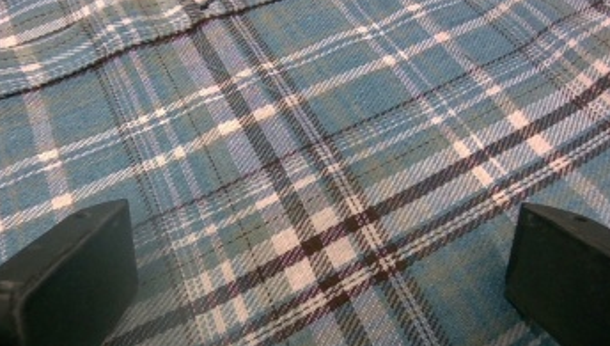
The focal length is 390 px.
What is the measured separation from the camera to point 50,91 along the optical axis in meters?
0.117

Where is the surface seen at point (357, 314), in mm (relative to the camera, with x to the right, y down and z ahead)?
(12, 33, 89)

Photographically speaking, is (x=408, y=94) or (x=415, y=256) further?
(x=408, y=94)

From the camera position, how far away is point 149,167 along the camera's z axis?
0.350 feet

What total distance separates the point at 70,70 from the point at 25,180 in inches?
1.54

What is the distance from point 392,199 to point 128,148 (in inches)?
2.99

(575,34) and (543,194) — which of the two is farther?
(575,34)

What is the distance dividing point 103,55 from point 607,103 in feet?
0.515

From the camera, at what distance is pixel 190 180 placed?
0.345 feet

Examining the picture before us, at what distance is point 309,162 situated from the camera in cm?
10.9

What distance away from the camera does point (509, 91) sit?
12.3 cm

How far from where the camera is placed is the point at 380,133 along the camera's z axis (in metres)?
0.114

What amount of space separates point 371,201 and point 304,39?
2.42 inches

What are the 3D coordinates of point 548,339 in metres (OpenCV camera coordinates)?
(0.055, 0.038, 0.088)

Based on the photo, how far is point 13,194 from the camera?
102 millimetres

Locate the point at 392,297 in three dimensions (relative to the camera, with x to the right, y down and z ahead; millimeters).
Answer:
(21, 29, 91)

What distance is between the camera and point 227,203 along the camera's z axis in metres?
0.102

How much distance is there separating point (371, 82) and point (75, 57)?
0.096 metres

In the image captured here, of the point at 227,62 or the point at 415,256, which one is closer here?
the point at 415,256

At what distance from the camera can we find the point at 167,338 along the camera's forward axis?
3.37 inches

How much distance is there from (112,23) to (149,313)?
97 millimetres
